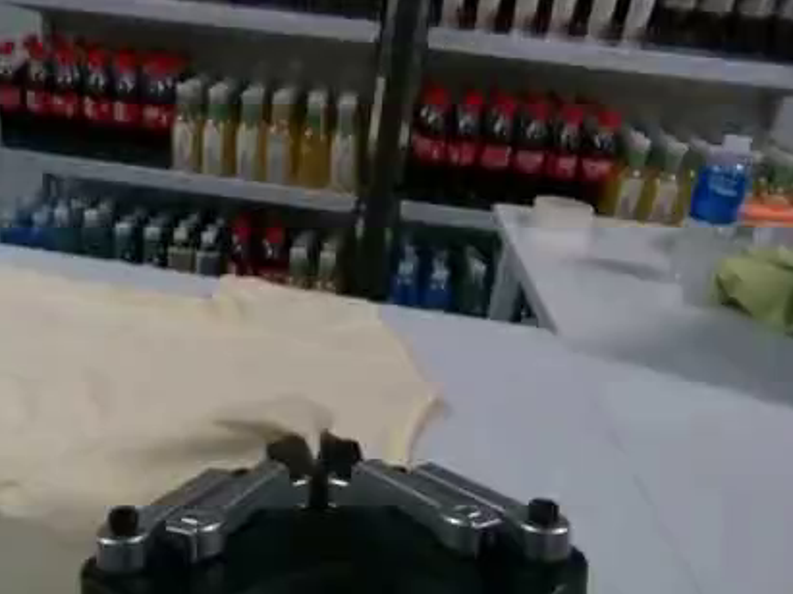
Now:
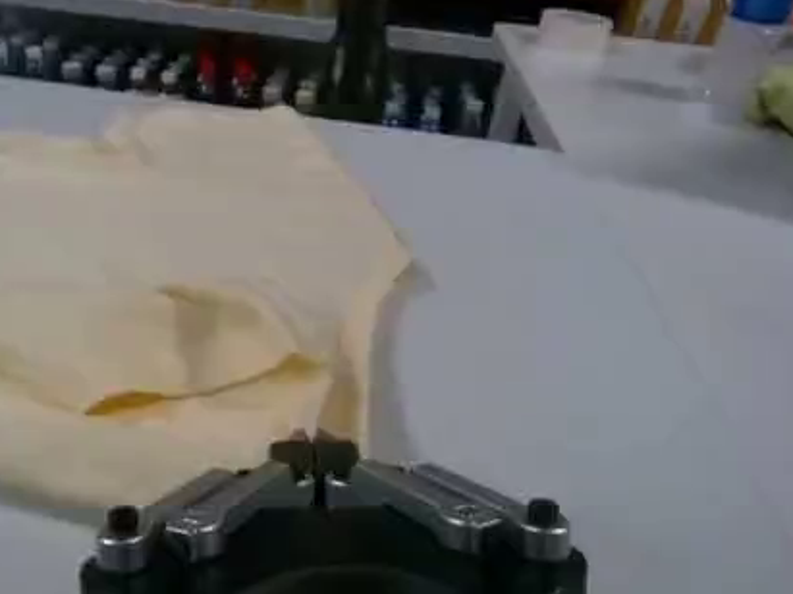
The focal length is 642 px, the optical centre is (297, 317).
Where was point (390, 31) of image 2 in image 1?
[403, 205]
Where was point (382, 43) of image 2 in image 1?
[397, 215]
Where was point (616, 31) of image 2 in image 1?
[599, 214]
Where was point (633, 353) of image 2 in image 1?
[617, 509]
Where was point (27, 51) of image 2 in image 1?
[86, 213]
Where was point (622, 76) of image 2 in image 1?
[605, 257]
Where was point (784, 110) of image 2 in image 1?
[740, 295]
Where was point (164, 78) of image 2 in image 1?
[203, 238]
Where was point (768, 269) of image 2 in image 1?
[727, 437]
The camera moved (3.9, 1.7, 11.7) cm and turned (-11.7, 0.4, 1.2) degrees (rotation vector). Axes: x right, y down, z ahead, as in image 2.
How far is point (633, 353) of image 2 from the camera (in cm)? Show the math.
Same point in image 1: (617, 509)
Lens distortion: small
Without the rotation = (617, 509) rotated by (11.7, -0.4, -1.2) degrees = (602, 366)
Disparity in x = 602 - 633 = -31 px
Pixels from centre = 602 - 297 = 305 px
Depth = (focal length × move right - pixels from centre × move ahead) / disparity = (642 × 3.9 - 305 × 11.7) / (-31) = (2503.8 - 3568.5) / (-31) = -1064.7 / (-31) = 34.3 cm
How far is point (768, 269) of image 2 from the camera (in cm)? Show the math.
Same point in image 1: (727, 437)
Lens distortion: small
Without the rotation = (727, 437) rotated by (11.7, -0.4, -1.2) degrees = (715, 296)
Disparity in x = 715 - 768 = -53 px
Pixels from centre = 715 - 297 = 418 px
Depth = (focal length × move right - pixels from centre × move ahead) / disparity = (642 × 3.9 - 418 × 11.7) / (-53) = (2503.8 - 4890.6) / (-53) = -2386.8 / (-53) = 45.0 cm
